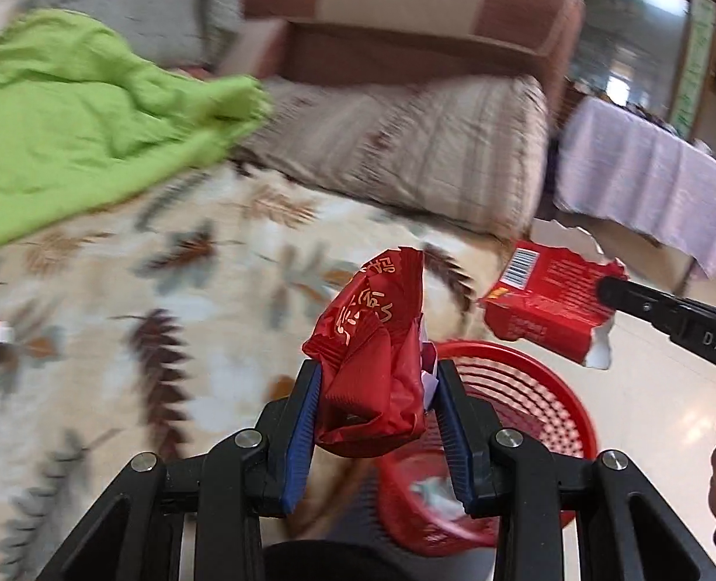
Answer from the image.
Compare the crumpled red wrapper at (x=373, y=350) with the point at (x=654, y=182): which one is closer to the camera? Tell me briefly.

the crumpled red wrapper at (x=373, y=350)

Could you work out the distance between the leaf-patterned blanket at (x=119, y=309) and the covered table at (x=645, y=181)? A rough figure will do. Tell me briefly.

Close to 1918 mm.

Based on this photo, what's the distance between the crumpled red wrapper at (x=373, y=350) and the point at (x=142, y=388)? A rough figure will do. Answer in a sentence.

My estimate is 242 mm.

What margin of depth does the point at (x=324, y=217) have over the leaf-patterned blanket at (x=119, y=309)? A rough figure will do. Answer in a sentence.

My estimate is 213 mm.

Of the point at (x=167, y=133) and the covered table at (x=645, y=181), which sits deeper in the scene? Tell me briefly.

The covered table at (x=645, y=181), by depth.

